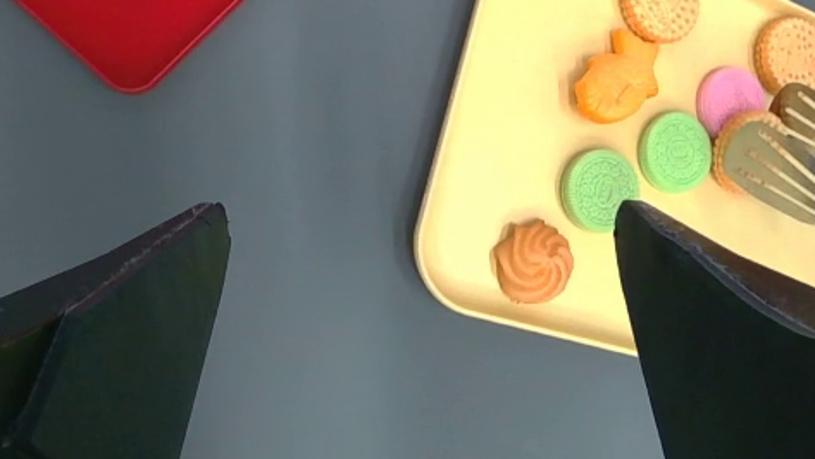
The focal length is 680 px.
width check, the orange swirl cookie @ (535, 261) vs 10 cm: is it wider
No
Give me the range from the camera to the round orange cookie @ (660, 2). Use cm. Round it.
37 cm, roughly.
